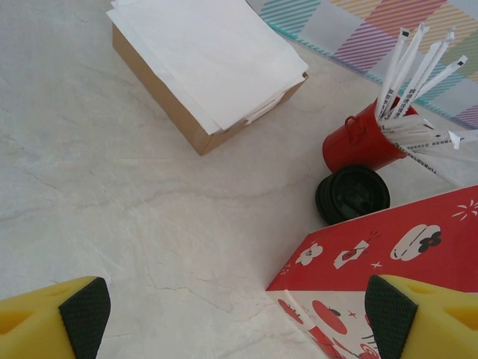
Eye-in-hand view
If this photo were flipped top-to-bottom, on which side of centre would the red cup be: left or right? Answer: Right
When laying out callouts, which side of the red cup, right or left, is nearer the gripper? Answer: Left
